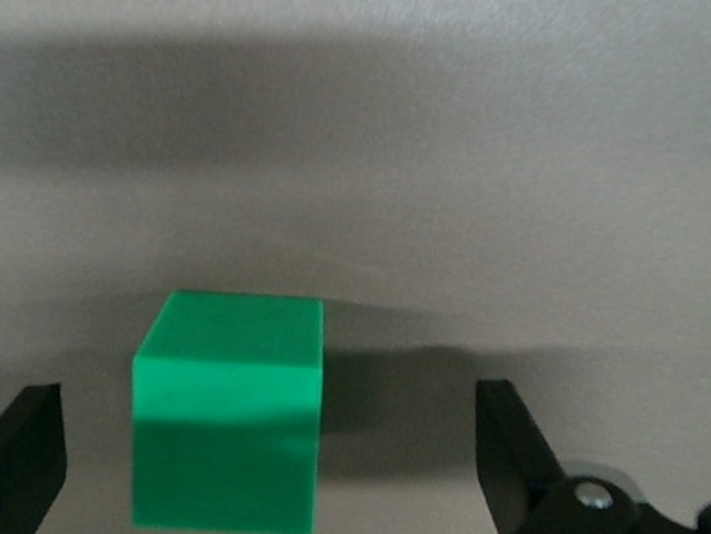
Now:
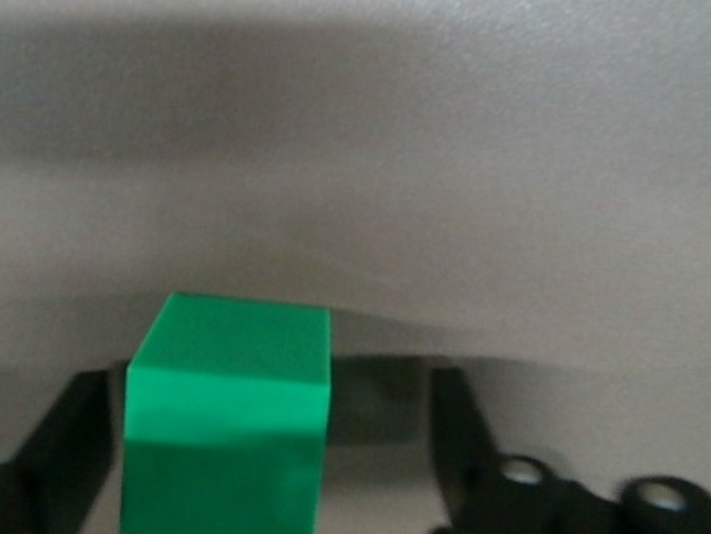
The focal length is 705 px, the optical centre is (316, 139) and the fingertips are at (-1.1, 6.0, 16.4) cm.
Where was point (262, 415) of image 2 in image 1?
[262, 397]
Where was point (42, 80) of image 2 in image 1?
[44, 96]
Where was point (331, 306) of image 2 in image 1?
[324, 297]
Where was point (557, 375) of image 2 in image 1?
[555, 356]
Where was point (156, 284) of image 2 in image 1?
[159, 282]
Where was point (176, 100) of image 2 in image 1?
[170, 110]
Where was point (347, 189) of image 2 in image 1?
[335, 186]
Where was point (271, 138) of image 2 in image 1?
[261, 142]
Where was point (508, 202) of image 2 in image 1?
[487, 192]
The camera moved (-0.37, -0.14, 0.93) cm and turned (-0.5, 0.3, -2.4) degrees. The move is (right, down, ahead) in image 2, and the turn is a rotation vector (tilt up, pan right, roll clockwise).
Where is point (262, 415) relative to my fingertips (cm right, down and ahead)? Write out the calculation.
Match in image 1: (262, 397)
Lens distortion: small
With the camera's turn undone = (262, 397) rotated by (0.5, -0.3, 2.4) degrees = (248, 388)
Disparity in y = 388 - 415 = -27 px
Pixels from centre = 388 - 139 = 249 px
Depth = (focal length × move down - pixels from centre × move ahead) / disparity = (705 × (-0.14) - 249 × 0.93) / (-27) = (-98.7 - 231.57) / (-27) = -330.27 / (-27) = 12.2 cm
Right of the camera = (x - centre x) × depth / focal length = (262 - 316) × 12.2 / 705 = -0.9 cm
Down from the camera = (y - centre y) × depth / focal length = (415 - 139) × 12.2 / 705 = 4.8 cm
Offset = (right, down, depth) - fingertips = (-0.9, 4.8, 12.2) - (-1.1, 6.0, 16.4) = (0.2, -1.2, -4.2) cm
Is that point where the fingertips would close? maybe
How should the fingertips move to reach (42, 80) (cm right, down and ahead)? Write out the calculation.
Match in image 1: (44, 96)
Lens distortion: small
With the camera's turn undone = (44, 96) rotated by (0.5, -0.3, 2.4) degrees = (42, 78)
Disparity in y = 78 - 80 = -2 px, too small to triangulate
Estimated depth ≈ 14.7 cm
Right of the camera = (x - centre x) × depth / focal length = (42 - 316) × 14.7 / 705 = -5.7 cm
Down from the camera = (y - centre y) × depth / focal length = (80 - 139) × 14.7 / 705 = -1.2 cm
Offset = (right, down, depth) - fingertips = (-5.7, -1.2, 14.7) - (-1.1, 6.0, 16.4) = (-4.6, -7.2, -1.7) cm
Is that point where the fingertips would close? no
